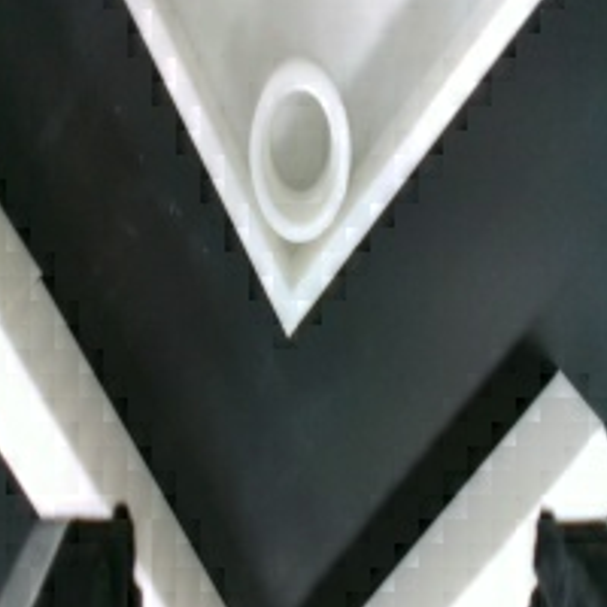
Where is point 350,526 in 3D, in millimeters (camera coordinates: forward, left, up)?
(179, -18, -47)

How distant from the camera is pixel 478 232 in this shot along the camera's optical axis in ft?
0.528

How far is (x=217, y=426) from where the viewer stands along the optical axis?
168 millimetres

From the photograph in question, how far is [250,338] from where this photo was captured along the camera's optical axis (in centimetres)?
16.3

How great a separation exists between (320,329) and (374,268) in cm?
2.2

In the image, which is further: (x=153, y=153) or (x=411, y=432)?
(x=411, y=432)

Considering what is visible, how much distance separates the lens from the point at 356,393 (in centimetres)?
16.9

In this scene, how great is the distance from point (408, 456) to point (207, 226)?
8.5 centimetres

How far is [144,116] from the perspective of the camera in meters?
0.149

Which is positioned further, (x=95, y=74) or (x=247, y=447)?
(x=247, y=447)

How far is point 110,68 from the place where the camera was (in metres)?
0.146

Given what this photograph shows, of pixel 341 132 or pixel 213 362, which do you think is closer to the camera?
pixel 341 132

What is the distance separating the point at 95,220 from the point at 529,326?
147mm

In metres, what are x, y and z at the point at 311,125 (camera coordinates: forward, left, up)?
(0.143, -0.002, 0.030)

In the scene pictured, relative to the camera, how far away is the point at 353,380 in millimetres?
168

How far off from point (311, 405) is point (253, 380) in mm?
21

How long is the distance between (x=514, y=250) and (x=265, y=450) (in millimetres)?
94

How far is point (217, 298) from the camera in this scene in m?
0.160

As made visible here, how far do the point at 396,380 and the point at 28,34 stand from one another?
13.2 centimetres

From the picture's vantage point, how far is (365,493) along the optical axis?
177mm

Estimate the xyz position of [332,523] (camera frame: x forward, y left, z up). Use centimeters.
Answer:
(17.9, -1.1, -4.6)

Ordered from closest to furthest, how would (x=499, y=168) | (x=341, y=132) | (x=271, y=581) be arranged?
(x=341, y=132), (x=499, y=168), (x=271, y=581)

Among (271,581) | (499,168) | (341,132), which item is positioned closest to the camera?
(341,132)
